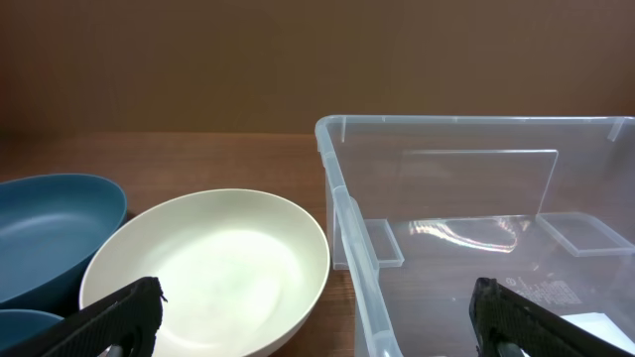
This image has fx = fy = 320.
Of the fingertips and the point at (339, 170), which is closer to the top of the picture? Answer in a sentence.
The point at (339, 170) is nearer the top of the picture than the fingertips.
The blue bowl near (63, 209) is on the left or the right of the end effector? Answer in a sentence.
Relative to my fingers, the blue bowl near (63, 209) is on my left.
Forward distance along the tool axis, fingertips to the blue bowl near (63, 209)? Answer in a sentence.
Looking down the gripper's axis, the fingertips are behind the blue bowl near (63, 209) by 250 millimetres.
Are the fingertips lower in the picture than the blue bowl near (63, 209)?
Yes.
